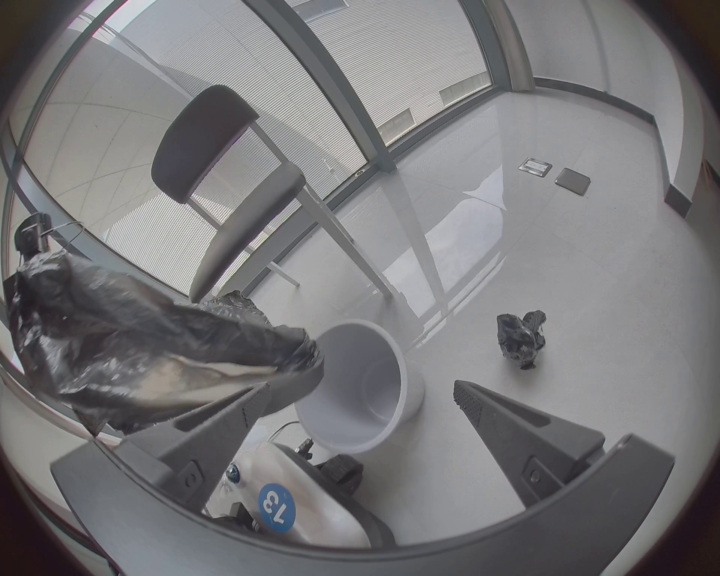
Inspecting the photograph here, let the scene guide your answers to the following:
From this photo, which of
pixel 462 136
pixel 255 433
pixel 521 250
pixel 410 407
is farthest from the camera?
pixel 462 136

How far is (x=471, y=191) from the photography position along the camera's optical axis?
65.7 cm

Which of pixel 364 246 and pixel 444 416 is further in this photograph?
pixel 364 246

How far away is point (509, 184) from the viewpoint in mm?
576

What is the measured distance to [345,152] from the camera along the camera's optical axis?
99.3 cm

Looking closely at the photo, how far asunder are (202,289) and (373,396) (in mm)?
496

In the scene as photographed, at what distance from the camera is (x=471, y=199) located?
640mm

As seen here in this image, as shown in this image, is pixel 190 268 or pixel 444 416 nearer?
pixel 444 416

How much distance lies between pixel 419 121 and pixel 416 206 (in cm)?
83.0

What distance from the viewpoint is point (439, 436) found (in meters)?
0.366

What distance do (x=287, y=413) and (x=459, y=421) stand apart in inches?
22.01

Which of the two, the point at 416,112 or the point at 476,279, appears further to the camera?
the point at 416,112

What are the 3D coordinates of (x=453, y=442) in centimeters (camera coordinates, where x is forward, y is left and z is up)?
(34.3, -21.3, -35.2)

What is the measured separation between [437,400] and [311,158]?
1207 millimetres

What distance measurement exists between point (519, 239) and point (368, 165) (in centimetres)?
93.0

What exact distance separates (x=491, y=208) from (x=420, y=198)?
30.8cm

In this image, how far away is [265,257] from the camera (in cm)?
38.6

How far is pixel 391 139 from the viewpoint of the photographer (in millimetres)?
1040

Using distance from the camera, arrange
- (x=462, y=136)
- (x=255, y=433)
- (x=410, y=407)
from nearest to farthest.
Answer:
1. (x=410, y=407)
2. (x=255, y=433)
3. (x=462, y=136)

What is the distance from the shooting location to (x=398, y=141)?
1.026 m

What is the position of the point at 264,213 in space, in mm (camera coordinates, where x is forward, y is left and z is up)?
(311, 169, 133)

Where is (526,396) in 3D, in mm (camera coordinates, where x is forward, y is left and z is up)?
(310, -369, -240)

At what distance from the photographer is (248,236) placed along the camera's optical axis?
320 mm
